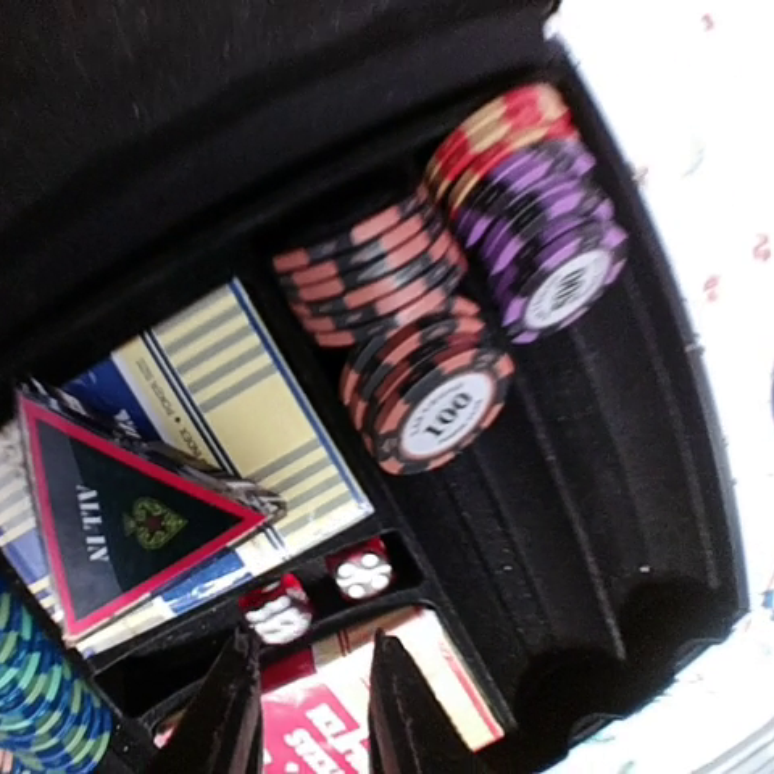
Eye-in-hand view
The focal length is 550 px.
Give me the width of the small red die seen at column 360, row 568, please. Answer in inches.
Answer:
roughly 0.6 inches
